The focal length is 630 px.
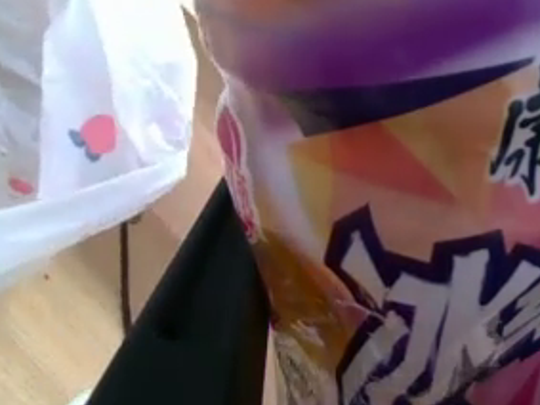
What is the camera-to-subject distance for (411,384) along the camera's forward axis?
0.082 metres

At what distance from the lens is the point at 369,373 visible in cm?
8.4

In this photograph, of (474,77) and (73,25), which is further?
(73,25)

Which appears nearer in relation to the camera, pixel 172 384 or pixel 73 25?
pixel 172 384

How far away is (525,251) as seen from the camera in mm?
68

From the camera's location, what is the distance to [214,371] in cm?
7.8

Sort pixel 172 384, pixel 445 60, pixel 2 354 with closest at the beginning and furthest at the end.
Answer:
pixel 445 60
pixel 172 384
pixel 2 354

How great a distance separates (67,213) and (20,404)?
0.100 m

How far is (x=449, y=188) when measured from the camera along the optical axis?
0.064 metres

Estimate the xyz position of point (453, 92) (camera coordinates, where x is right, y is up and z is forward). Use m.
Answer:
(0.018, 0.011, 0.058)

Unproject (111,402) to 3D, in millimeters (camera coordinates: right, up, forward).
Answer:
(-18, -23, 75)

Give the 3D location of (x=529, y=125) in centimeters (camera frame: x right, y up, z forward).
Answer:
(2.6, 0.8, 6.0)

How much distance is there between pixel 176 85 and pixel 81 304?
0.147 m

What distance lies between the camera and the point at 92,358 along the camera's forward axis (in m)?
0.363

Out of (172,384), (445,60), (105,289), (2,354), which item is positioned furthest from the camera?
(105,289)

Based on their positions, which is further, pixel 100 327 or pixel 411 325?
pixel 100 327

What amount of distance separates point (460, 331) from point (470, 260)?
0.44 inches

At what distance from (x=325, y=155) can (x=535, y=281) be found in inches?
1.16

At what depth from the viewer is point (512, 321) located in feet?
0.244

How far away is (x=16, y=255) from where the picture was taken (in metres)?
0.264

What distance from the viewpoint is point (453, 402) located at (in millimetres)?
83

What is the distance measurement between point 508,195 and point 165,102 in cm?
28.0
